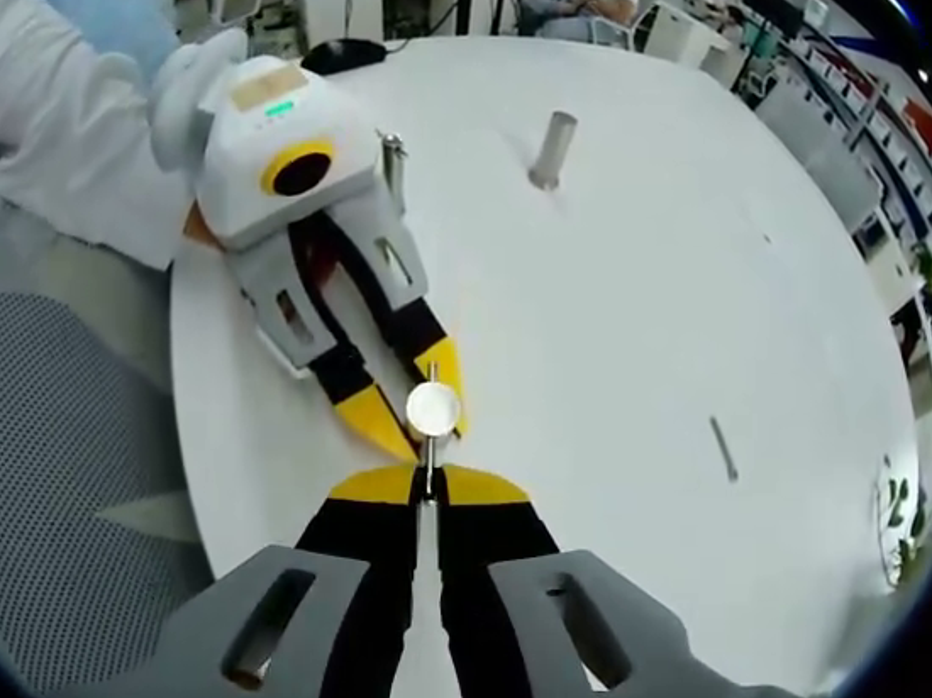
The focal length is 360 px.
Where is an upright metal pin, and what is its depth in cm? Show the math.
Location: (434, 409)
Opposite edges: (412, 430), (454, 430)
Span in the image = 454 - 412 = 42 px
True span ≈ 1.5 cm
Distance from the camera = focal length * true span / span in the image = 360 * 1.5 / 42 = 12.9 cm
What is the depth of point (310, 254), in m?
0.17
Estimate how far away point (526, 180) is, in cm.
27.2
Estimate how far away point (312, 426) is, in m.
0.18
